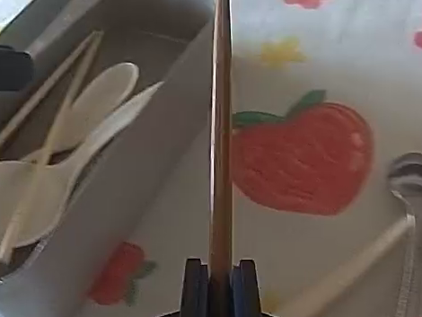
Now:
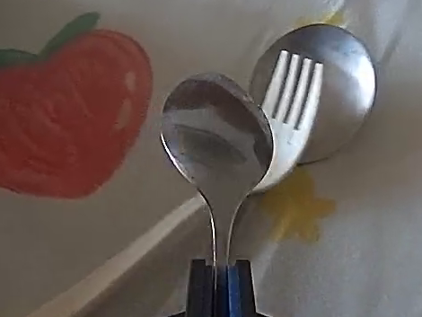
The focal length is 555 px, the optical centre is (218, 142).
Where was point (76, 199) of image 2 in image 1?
[328, 215]
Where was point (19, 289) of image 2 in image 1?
[290, 275]
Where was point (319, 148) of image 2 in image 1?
out of view
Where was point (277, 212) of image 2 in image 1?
out of view
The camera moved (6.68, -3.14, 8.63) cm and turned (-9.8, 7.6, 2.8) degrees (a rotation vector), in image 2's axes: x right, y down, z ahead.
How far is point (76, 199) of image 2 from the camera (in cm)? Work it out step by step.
In image 1: (328, 215)
Lens distortion: small
With the camera's turn undone = (328, 215) rotated by (9.8, -7.6, -2.8) degrees = (253, 116)
Disparity in x = 253 − 76 = 177 px
Pixels from centre = 253 − 218 = 35 px
Depth = (focal length × move right − pixels from centre × move ahead) / disparity = (555 × 6.68 − 35 × 8.63) / 177 = (3707.4 − 302.05) / 177 = 3405.35 / 177 = 19.2 cm
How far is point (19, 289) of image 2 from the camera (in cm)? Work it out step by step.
In image 1: (290, 275)
Lens distortion: too large to triangulate
Estimated depth ≈ 16.9 cm
